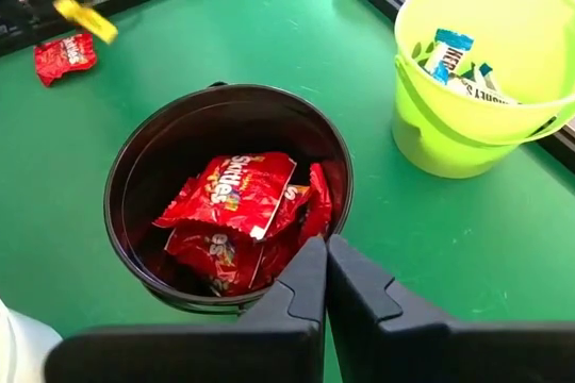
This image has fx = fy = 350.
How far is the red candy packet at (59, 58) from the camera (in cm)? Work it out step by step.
True size: about 7.1 cm
Edges: (36, 69), (92, 45)
Size in pixels = sqrt((92 - 36)^2 + (69 - 45)^2) = 61 px
Depth = focal length * true size / size in pixels = 350 * 7.1 / 61 = 40.7 cm
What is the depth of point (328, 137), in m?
0.224
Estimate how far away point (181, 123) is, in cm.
24.1
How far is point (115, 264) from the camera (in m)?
0.301
